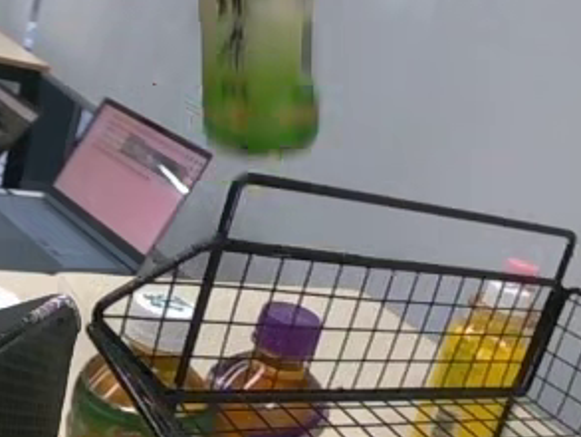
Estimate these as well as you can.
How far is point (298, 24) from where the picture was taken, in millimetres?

330 mm

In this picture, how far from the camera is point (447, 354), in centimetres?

55.1 cm

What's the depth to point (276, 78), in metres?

0.334 m

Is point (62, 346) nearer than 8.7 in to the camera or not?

yes

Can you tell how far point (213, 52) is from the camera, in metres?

0.331 m

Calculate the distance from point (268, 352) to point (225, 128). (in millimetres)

105 mm

